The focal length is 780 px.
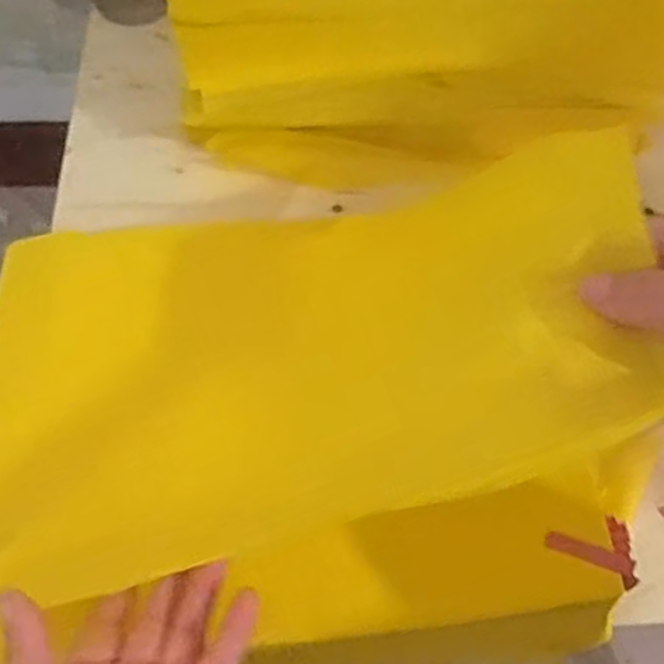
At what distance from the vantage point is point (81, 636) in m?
0.370

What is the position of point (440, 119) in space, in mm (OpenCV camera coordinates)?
(84, -163, 586)

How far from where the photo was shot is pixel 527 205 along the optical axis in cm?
45.9

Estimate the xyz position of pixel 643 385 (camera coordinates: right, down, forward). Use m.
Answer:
(0.114, 0.019, 0.282)

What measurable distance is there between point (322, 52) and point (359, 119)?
0.231 ft

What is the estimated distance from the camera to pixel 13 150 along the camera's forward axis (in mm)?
1102

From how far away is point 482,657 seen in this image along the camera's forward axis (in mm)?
427

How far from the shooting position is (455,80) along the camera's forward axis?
550mm

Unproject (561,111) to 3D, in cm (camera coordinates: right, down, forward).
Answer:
(17.5, -16.8, 57.8)

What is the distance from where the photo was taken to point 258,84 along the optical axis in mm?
536

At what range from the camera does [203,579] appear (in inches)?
14.86

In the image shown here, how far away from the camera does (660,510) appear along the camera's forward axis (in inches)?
19.22

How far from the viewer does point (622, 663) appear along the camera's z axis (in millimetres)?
841
